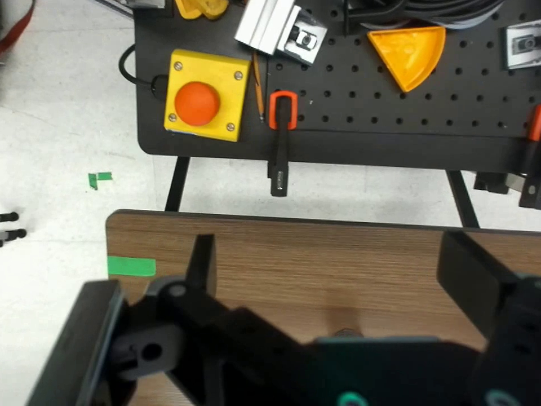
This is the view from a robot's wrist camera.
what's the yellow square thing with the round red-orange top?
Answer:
an emergency stop button
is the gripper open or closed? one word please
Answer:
open
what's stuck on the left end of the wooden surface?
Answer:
a piece of green tape
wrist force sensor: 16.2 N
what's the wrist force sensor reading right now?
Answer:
16.2 N
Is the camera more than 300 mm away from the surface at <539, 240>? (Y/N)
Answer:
Y
